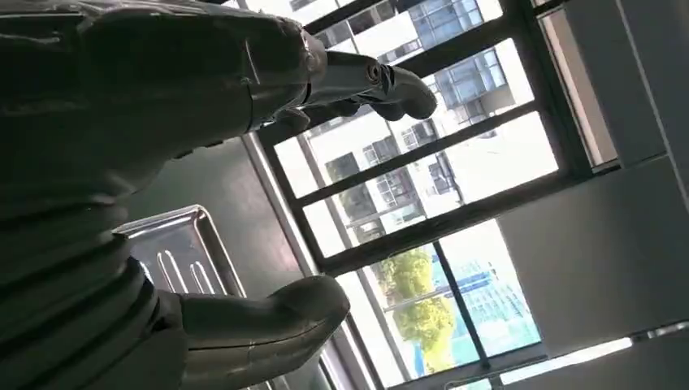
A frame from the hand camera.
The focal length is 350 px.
Question: Tell me if the scale tray at pixel (183, 253) is farther away than the surface at (369, 146). Write 1 for yes and 0 for no.
Answer: 0

Question: What is the depth value of the surface at (314, 183)?
Answer: 9.3 feet

Question: depth of the surface at (510, 355)
Answer: 8.6 feet

Question: How much distance separates the camera from the surface at (426, 375)?
Answer: 9.4 feet

Question: In terms of distance to the camera, which is greater: the surface at (322, 243) or the surface at (517, 271)?
Answer: The surface at (322, 243)

Question: Camera distance of the surface at (504, 156)?
Answer: 8.2 feet

